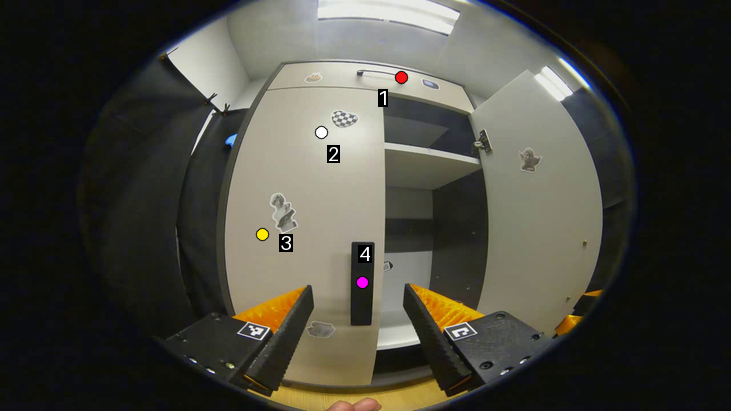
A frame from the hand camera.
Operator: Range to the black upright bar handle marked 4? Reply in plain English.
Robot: The image puts the black upright bar handle marked 4 at a depth of 216mm.
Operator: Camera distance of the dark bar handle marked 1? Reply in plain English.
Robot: From the viewpoint of this photo, the dark bar handle marked 1 is 323mm away.
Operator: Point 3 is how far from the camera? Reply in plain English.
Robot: The depth of point 3 is 232mm.
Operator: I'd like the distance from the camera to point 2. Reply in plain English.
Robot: Point 2 has a depth from the camera of 270mm.
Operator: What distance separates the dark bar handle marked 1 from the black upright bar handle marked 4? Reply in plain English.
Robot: In the real scene, the dark bar handle marked 1 and the black upright bar handle marked 4 are separated by 483mm, point to point.
